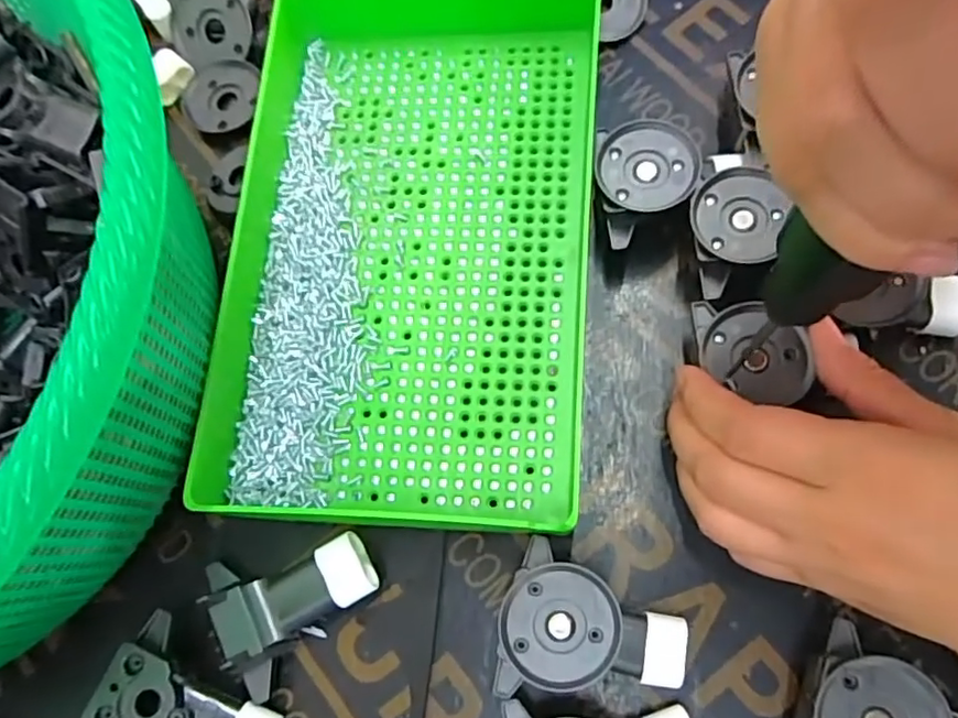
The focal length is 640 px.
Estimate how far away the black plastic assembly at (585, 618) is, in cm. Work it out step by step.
Edges: (498, 624), (688, 624)
Actual size ≈ 7.1 cm
Apparent size = 688 − 498 = 190 px
Depth = focal length × actual size ÷ apparent size = 640 × 7.1 ÷ 190 = 23.9 cm
